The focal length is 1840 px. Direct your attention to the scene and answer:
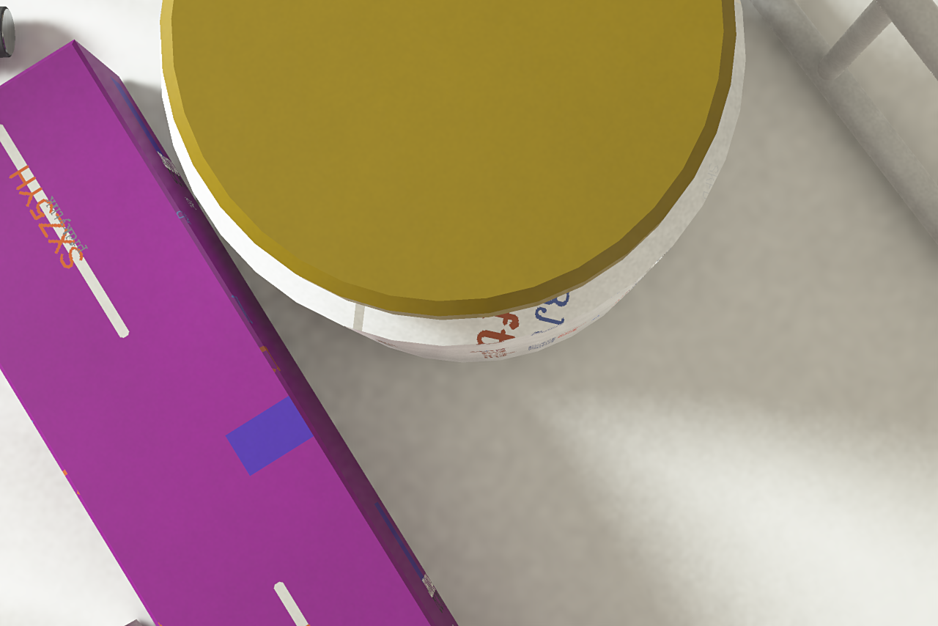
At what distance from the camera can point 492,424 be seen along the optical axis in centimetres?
37.9

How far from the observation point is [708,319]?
14.92 inches

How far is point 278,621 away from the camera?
0.338 metres

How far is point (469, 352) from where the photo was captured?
31.1 cm

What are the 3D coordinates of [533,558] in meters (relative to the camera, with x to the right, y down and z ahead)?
(0.013, 0.050, 0.377)

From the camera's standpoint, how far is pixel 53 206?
0.343 metres

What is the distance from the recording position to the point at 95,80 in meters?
0.344

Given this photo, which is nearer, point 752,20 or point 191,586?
point 191,586

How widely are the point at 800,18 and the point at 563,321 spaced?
0.421 feet

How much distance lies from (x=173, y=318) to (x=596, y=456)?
9.3 centimetres

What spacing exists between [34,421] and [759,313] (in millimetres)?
146

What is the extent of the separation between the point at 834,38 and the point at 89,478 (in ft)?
0.573

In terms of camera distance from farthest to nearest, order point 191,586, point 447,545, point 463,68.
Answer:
point 447,545 → point 191,586 → point 463,68

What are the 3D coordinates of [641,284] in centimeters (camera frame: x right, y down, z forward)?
(3.6, -0.6, 38.0)

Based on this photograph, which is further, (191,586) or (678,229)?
(191,586)

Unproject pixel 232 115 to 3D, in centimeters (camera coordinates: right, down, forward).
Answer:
(-3.3, -2.8, 25.7)

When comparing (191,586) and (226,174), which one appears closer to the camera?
(226,174)

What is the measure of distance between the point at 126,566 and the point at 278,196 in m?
0.110

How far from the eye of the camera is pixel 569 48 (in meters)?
0.256

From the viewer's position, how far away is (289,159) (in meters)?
0.256

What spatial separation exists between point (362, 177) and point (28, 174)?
0.362 feet

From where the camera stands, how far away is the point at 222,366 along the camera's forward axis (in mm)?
340

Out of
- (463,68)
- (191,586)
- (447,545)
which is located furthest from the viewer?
(447,545)
